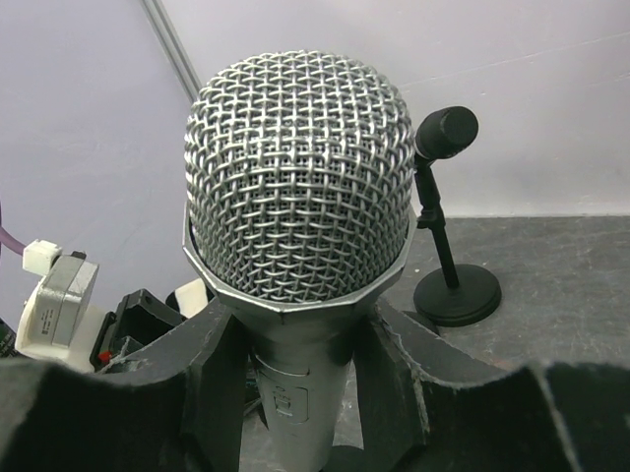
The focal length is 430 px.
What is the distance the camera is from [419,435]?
5.9 cm

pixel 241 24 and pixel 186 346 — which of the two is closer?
pixel 186 346

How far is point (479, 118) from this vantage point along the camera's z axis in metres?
0.661

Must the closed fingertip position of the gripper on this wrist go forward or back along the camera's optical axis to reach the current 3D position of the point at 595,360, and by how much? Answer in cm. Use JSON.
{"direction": "forward", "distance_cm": 27.6}

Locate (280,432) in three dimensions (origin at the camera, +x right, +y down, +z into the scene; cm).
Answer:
(-1.2, 6.6, 14.2)

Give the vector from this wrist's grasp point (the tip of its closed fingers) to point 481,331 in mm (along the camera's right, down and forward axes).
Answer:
(204, 98, 362)

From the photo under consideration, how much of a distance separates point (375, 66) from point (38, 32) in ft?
1.929

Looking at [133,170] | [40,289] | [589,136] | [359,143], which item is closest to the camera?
[359,143]

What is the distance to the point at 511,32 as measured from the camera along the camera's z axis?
0.575 metres

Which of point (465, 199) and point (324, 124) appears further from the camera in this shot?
point (465, 199)

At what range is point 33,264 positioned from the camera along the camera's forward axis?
0.884 ft

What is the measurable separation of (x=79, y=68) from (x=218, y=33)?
27.1 cm

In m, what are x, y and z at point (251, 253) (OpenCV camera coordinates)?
(-0.012, 0.003, 0.079)

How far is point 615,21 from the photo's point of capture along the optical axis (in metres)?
0.510

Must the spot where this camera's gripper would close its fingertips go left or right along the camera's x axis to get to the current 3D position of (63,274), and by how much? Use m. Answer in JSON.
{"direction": "left", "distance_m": 0.150}

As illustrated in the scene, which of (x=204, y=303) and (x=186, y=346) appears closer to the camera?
(x=186, y=346)

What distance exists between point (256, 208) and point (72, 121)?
2.790ft

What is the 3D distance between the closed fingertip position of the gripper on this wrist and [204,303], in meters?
0.656

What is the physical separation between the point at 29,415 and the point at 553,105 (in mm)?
694

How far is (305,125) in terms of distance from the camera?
7.4 cm

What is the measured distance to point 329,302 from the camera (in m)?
0.084

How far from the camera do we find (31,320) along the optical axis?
24.9cm

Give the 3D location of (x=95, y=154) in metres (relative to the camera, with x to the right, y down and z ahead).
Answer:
(-0.421, -0.156, 0.807)

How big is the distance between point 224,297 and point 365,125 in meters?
0.044

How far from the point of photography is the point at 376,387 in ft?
0.301

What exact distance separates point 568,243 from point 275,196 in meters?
0.625

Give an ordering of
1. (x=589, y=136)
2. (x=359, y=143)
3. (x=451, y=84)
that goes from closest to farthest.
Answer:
(x=359, y=143), (x=589, y=136), (x=451, y=84)
